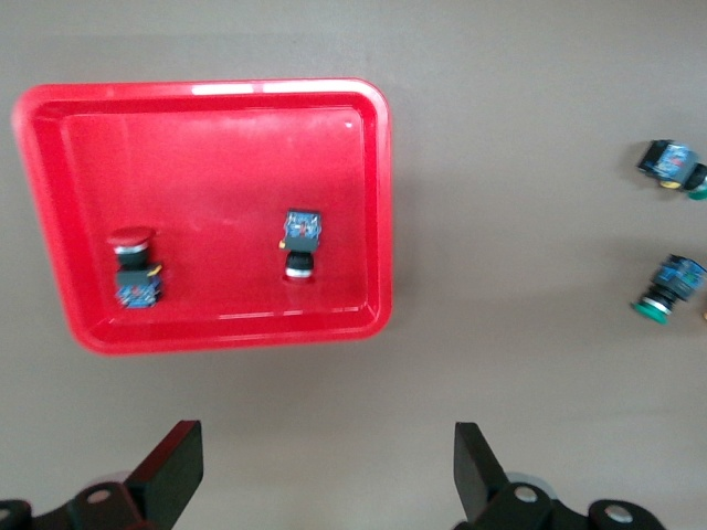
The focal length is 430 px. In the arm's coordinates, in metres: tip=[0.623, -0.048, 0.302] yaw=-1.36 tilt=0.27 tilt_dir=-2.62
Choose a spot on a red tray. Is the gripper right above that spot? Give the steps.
Red tray: at (200, 162)
Going straight down, the gripper lands at: (322, 230)
Gap right in the image ≈ -0.118 m
Gap up in the image ≈ 0.074 m
Image right, in the arm's axes = (cos(yaw), sin(yaw)) = (cos(-1.36), sin(-1.36)) = (0.209, -0.978)
Image up, in the arm's axes = (-sin(yaw), cos(yaw)) = (0.978, 0.209)
Move = gap right × image right + gap up × image up = -0.118 × (0.209, -0.978) + 0.074 × (0.978, 0.209) = (0.048, 0.131) m
Goal = tip + move = (0.623, -0.048) + (0.048, 0.131) = (0.671, 0.083) m
Distance to move = √(0.048² + 0.131²) = 0.140 m
Lined up (within 0.02 m)? 0.140 ≥ 0.02, so no
